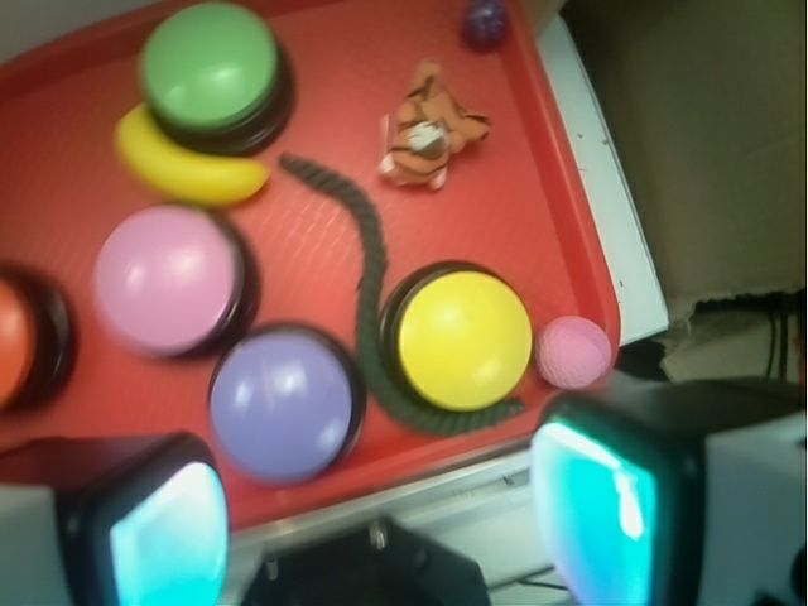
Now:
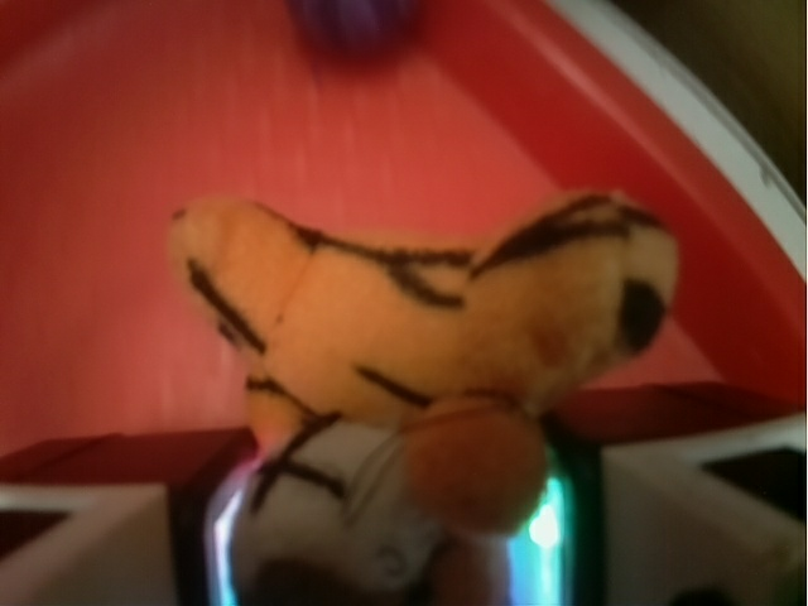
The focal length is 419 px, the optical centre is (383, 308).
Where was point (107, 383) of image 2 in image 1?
[370, 106]
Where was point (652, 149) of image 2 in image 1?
[538, 103]
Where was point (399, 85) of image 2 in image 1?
[481, 60]
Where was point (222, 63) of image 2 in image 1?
[430, 31]
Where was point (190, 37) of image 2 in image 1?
[423, 18]
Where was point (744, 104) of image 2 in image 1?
[611, 114]
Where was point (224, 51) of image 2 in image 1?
[432, 27]
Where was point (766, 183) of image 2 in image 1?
[602, 144]
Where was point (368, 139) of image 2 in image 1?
[464, 72]
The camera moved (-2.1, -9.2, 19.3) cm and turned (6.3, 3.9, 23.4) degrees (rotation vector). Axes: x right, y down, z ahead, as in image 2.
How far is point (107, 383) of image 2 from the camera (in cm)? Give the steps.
Match in image 1: (370, 106)
Lens distortion: too large to triangulate
Depth by eye ≈ 6.9 cm
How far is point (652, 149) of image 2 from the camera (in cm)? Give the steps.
Match in image 1: (538, 103)
Lens distortion: too large to triangulate
Depth by eye ≈ 6.9 cm
